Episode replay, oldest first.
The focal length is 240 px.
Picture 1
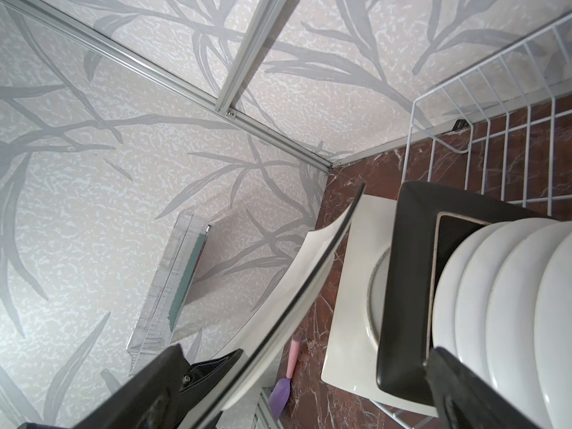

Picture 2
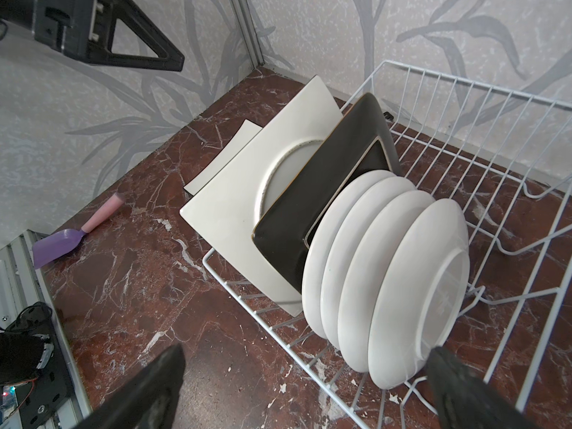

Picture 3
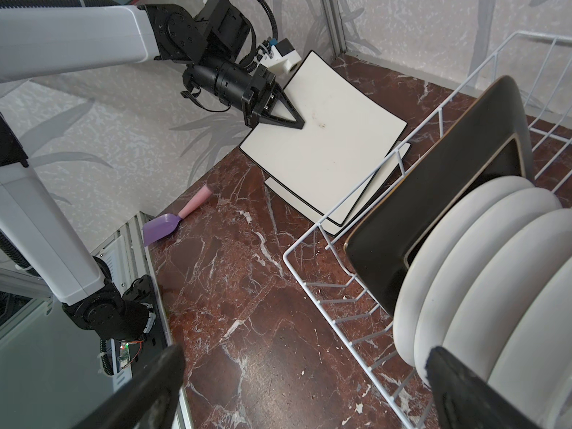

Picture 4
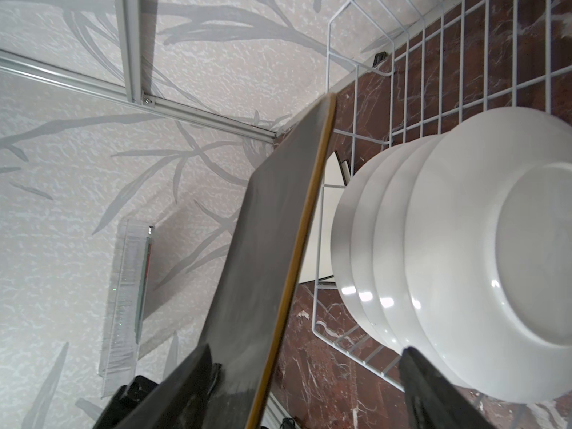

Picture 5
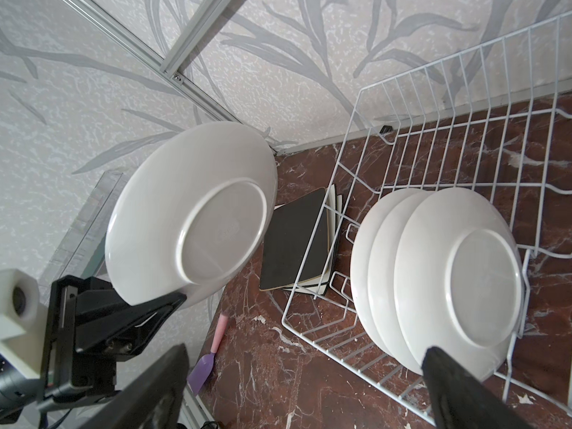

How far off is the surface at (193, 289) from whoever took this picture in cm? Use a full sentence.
The depth at the surface at (193, 289) is 25.3 centimetres.
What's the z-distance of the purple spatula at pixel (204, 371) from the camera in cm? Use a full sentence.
As far as I can tell, the purple spatula at pixel (204, 371) is 66.8 centimetres from the camera.
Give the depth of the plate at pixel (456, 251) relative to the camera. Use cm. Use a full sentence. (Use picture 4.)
Measured from the camera, the plate at pixel (456, 251) is 14.3 centimetres away.
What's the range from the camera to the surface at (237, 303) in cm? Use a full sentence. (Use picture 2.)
The surface at (237, 303) appears at a camera distance of 40.6 centimetres.
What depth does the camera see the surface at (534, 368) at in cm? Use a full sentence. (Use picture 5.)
The surface at (534, 368) lies at roughly 25.7 centimetres from the camera.
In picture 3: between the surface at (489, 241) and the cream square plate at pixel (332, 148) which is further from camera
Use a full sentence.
Given the surface at (489, 241) and the cream square plate at pixel (332, 148), the farther one from the lens is the cream square plate at pixel (332, 148).
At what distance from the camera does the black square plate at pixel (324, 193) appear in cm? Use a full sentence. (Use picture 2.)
As far as I can tell, the black square plate at pixel (324, 193) is 23.4 centimetres from the camera.
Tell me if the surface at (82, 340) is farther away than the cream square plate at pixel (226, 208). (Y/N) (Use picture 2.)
Y
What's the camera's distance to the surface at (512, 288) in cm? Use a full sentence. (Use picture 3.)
Seen from the camera, the surface at (512, 288) lies at a depth of 15.2 centimetres.
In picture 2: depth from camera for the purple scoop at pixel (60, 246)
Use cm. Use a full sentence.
The distance from the camera to the purple scoop at pixel (60, 246) is 54.2 centimetres.
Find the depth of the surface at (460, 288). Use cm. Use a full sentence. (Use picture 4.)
The z-distance from the camera to the surface at (460, 288) is 14.1 centimetres.
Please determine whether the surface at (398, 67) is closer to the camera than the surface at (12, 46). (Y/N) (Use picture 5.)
Y
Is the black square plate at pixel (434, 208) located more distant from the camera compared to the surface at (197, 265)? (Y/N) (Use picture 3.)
N
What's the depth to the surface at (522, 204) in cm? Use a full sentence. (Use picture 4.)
From the lens, the surface at (522, 204) is about 13.9 centimetres away.
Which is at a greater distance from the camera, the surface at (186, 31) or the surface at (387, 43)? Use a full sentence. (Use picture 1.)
Ranking the surface at (186, 31) and the surface at (387, 43) by depth, the farther comes out as the surface at (186, 31).
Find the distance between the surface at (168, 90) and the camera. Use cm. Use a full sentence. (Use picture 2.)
The distance from the camera to the surface at (168, 90) is 67.4 centimetres.
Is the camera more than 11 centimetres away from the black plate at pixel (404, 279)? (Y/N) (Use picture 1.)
Y
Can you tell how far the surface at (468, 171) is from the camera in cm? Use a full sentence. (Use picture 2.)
Measured from the camera, the surface at (468, 171) is 41.9 centimetres away.
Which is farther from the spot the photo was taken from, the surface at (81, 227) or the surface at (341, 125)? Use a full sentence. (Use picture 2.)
Of the surface at (81, 227) and the surface at (341, 125), the more remote from the camera is the surface at (81, 227).
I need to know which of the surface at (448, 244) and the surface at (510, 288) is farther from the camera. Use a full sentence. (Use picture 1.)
Seen from the camera, of the surface at (448, 244) and the surface at (510, 288) the further one is the surface at (448, 244).
